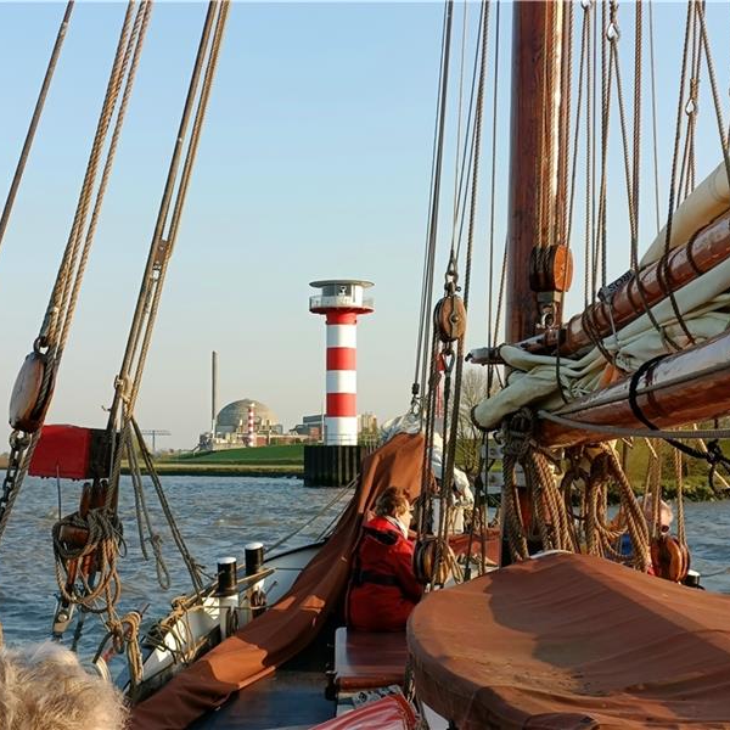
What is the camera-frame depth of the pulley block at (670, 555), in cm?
491.4
